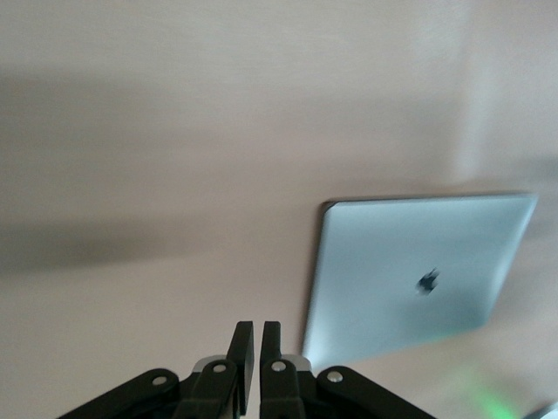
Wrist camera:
Camera distance of the spot at column 349, row 325 (inches)? A rough figure will do. Reply in plain English.
Somewhere near 16 inches.

i need the depth for the spot at column 86, row 394
Give it in inches. A rough figure will do. Reply in plain English.
12 inches or so.

Which is nearer in depth, the spot at column 92, row 71 or the spot at column 70, row 352? Reply in plain English.
Closer: the spot at column 92, row 71

